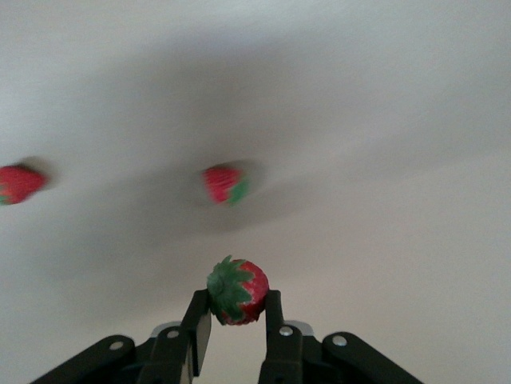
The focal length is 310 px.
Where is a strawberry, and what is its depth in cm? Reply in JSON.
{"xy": [249, 290], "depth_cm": 14.8}
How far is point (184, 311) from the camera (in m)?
0.344
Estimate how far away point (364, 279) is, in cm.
32.5
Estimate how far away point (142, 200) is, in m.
0.274
